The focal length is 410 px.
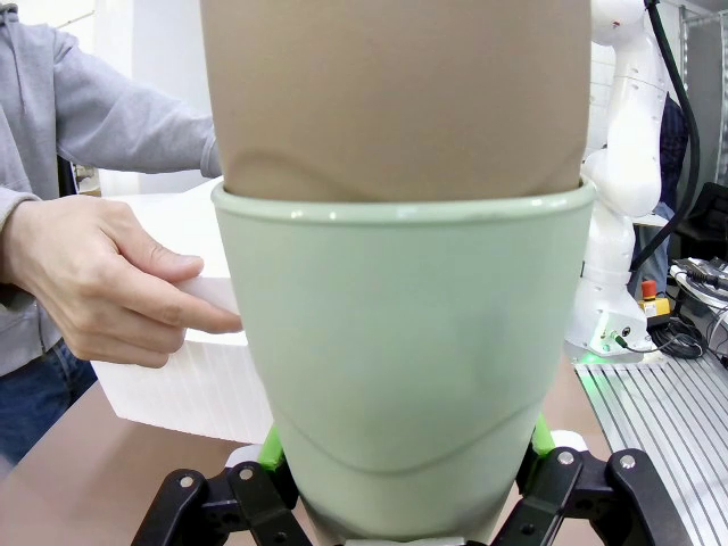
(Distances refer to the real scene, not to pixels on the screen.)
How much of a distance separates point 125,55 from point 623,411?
2.261m

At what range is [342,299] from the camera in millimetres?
62

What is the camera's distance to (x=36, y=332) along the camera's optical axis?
50.6cm

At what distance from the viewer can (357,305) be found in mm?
62

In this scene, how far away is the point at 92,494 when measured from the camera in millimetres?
285

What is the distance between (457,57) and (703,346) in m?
1.060

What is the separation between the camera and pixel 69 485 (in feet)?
0.941

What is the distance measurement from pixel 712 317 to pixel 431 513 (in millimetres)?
1093

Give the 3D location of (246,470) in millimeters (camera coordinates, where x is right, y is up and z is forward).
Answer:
(-31, -50, 98)

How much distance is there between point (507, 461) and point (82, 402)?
1.644 feet

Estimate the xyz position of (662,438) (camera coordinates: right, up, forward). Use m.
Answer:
(0.484, -0.257, 0.513)

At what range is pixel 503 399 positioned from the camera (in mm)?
73

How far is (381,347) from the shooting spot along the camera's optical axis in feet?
0.211

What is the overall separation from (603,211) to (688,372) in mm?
404

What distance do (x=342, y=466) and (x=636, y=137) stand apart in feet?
2.444

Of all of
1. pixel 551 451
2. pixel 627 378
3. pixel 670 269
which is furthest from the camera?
pixel 670 269

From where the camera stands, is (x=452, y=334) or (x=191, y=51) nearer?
(x=452, y=334)

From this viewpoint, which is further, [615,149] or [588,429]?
[615,149]

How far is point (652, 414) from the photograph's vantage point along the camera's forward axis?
57.0 cm

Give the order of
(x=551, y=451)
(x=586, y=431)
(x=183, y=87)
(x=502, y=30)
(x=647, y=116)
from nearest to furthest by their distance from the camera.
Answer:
(x=502, y=30)
(x=551, y=451)
(x=586, y=431)
(x=647, y=116)
(x=183, y=87)

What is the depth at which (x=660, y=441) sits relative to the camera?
50.6 cm

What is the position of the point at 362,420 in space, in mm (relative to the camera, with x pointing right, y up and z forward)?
(-1, -25, 72)

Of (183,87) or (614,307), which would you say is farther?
(183,87)
